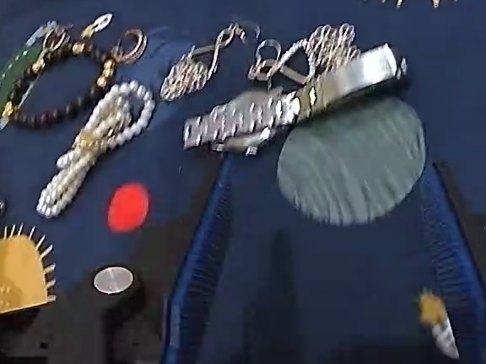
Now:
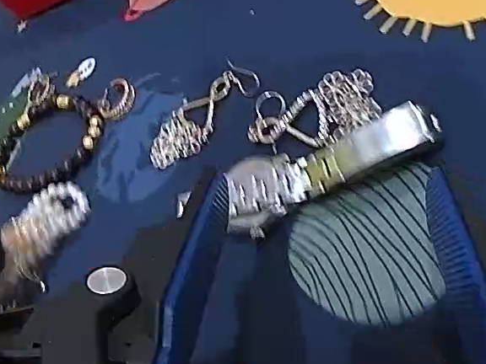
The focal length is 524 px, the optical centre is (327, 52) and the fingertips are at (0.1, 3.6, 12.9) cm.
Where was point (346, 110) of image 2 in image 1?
[331, 56]
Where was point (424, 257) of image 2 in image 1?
[390, 170]
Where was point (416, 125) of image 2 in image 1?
[387, 64]
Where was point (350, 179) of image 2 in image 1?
[331, 106]
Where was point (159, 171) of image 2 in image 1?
[168, 103]
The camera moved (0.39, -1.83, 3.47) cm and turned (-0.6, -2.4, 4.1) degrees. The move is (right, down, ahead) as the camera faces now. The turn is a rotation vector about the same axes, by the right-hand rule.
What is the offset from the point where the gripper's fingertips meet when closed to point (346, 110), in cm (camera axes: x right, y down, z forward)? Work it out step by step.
Same point in image 1: (331, 56)
Lens distortion: small
Without the rotation = (331, 56) rotated by (0.6, 2.4, -4.1) degrees = (353, 49)
Disparity in y = 49 - 110 = -61 px
Pixels from centre = 49 - 52 = -3 px
Depth = (focal length * move down - pixels from centre * move ahead) / disparity = (524 * (-1.83) - (-3) * 3.47) / (-61) = (-958.92 - (-10.41)) / (-61) = -948.51 / (-61) = 15.5 cm
Right of the camera = (x - centre x) * depth / focal length = (346 - 327) * 15.5 / 524 = 0.6 cm
Down from the camera = (y - centre y) * depth / focal length = (110 - 52) * 15.5 / 524 = 1.7 cm
From the fingertips = (right, down, depth) - fingertips = (0.6, 1.7, 15.5) - (0.1, 3.6, 12.9) = (0.5, -1.9, 2.6) cm
Between the fingers? no
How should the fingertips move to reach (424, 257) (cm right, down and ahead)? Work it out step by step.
Same point in image 1: (390, 170)
Lens distortion: too large to triangulate
Depth by eye ≈ 12.2 cm
Right of the camera ≈ 2.4 cm
Down from the camera ≈ 5.1 cm
From the fingertips = (right, down, depth) - fingertips = (2.4, 5.1, 12.2) - (0.1, 3.6, 12.9) = (2.3, 1.5, -0.7) cm
Between the fingers? maybe
